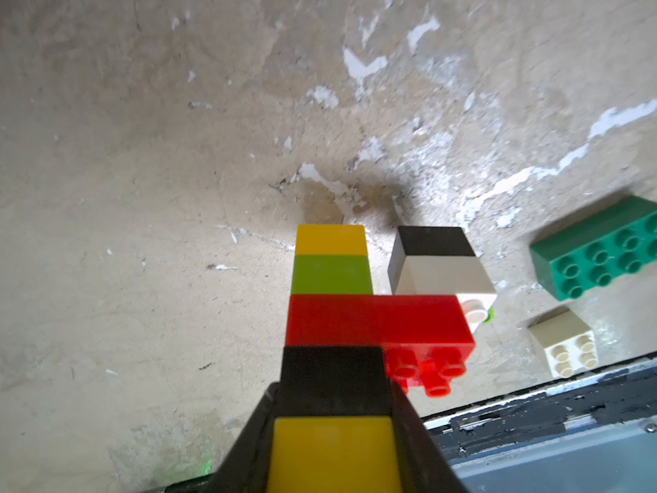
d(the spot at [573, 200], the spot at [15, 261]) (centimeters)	34.6
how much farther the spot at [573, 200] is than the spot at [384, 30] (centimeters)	3.3
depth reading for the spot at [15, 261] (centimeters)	18.0
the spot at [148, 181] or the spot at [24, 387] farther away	spot at [24, 387]
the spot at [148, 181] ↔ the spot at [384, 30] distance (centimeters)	14.4
